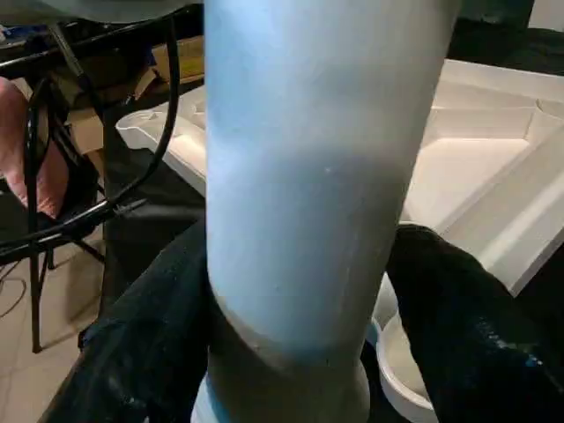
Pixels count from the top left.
The leg at (308,176) lies at a distance from pixel (301,290) of about 23 millimeters.
Pixel (113,329) lies at a distance from pixel (124,401) of about 13 millimeters.
Pixel (278,165) lies at a distance from pixel (485,342) of about 49 millimeters.
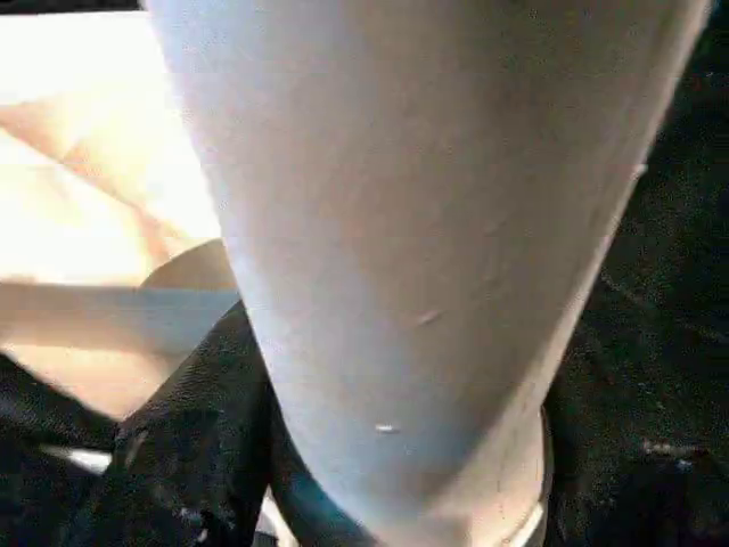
Pixel (422,177) lies at a distance from pixel (183,452) of about 53 millimeters.
Pixel (351,139) lies at a distance from pixel (473,140) of about 11 millimeters.
Pixel (183,512) lies at a distance from pixel (463,108) of about 62 millimeters.
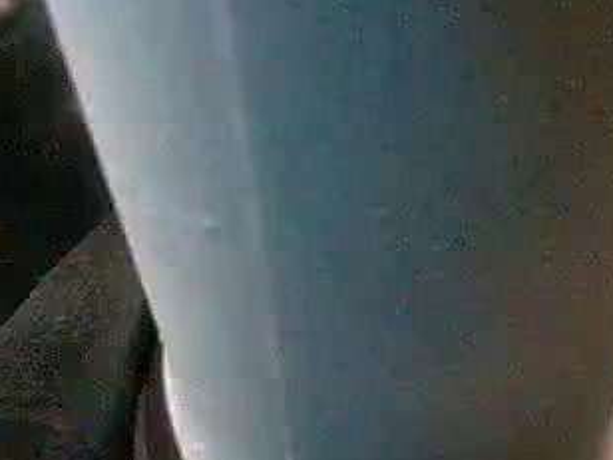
The leg at (436,148) lies at a distance from pixel (351,24) of about 9 millimeters.
Pixel (408,26) lies at a distance from pixel (572,86) of about 10 millimeters.
Pixel (484,46) lies at a distance from pixel (373,14) of about 6 millimeters.
